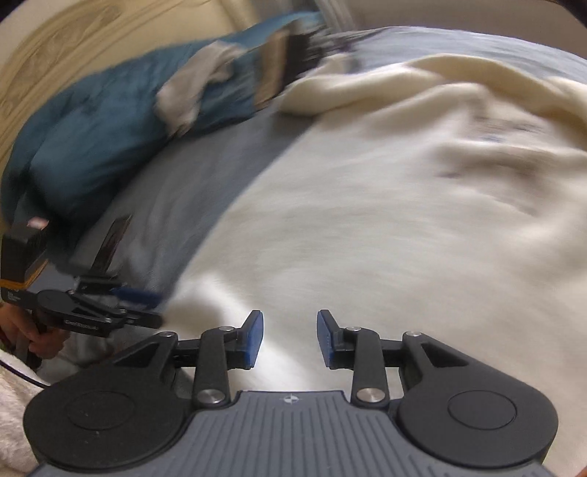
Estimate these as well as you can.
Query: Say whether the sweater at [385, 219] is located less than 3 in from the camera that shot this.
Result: no
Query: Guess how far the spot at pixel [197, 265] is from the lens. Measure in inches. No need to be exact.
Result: 11 in
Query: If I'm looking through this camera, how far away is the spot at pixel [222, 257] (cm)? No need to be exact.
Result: 26 cm
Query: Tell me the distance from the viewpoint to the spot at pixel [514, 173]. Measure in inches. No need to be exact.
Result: 7 in
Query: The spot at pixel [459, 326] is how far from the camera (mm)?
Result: 135 mm
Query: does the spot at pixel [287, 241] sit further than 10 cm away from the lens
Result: yes
